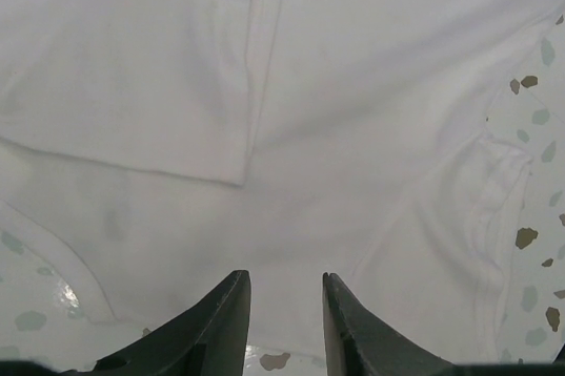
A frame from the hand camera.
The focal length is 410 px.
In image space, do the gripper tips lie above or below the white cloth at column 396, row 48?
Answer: Below.
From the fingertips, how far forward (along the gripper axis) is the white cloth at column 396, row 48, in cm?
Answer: 17.5 cm.
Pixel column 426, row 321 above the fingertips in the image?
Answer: No.
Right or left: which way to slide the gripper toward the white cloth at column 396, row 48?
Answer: Right.
